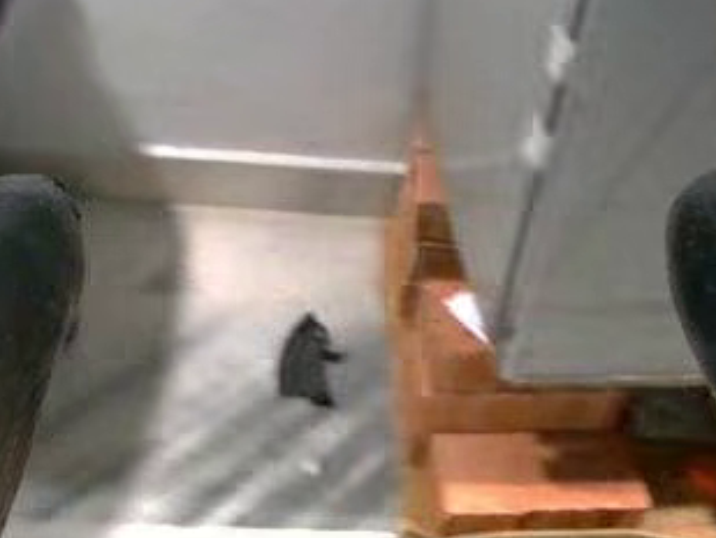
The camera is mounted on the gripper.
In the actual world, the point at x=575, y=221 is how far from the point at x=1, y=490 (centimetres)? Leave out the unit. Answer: 65.5
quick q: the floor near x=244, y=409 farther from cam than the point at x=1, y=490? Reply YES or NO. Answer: YES
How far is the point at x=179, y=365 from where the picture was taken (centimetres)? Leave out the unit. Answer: 109.9
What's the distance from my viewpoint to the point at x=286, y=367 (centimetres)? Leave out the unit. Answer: 110.6
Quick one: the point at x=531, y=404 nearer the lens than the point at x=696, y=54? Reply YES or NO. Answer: NO
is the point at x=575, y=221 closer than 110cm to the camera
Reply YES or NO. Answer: YES
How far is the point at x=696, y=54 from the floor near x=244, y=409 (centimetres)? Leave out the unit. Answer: 64.4
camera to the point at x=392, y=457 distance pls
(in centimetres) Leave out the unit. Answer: 103.9
